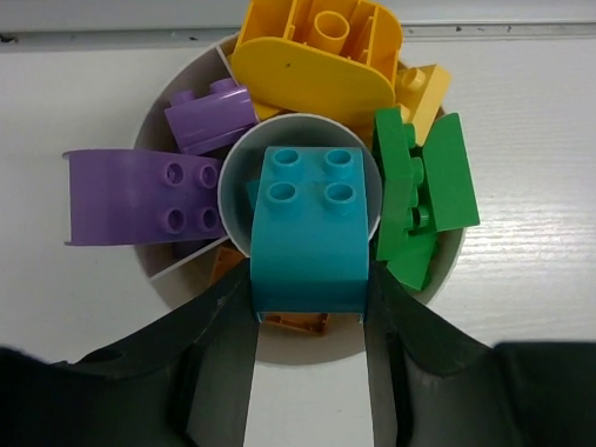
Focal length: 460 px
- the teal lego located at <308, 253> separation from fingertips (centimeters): 2.4
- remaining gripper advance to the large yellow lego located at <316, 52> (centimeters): 5.9
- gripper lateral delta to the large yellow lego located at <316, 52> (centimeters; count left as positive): -0.2
